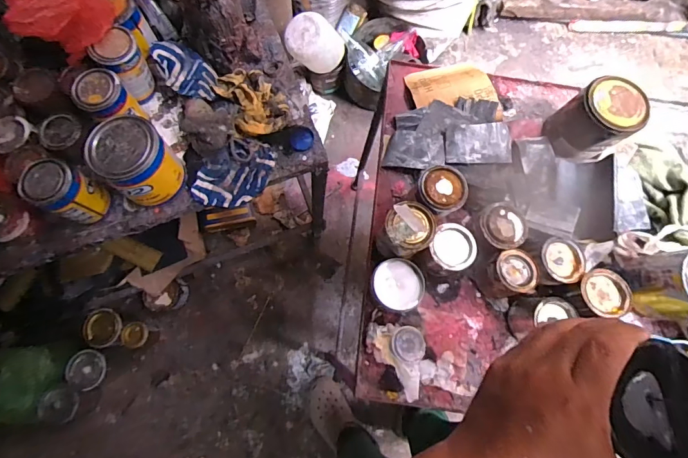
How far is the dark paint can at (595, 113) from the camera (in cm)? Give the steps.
Edges: (553, 152), (643, 90)
Actual span ≈ 18.8 cm
Span in pixels = sqrt((643 - 553)^2 + (152 - 90)^2) = 109 px
Focal length ≈ 410 px
Depth = focal length * actual span / span in pixels = 410 * 18.8 / 109 = 70.7 cm
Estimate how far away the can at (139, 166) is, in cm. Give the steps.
Edges: (102, 121), (167, 202)
Actual span ≈ 16.5 cm
Span in pixels = sqrt((167 - 102)^2 + (202 - 121)^2) = 104 px
Depth = focal length * actual span / span in pixels = 410 * 16.5 / 104 = 65.0 cm
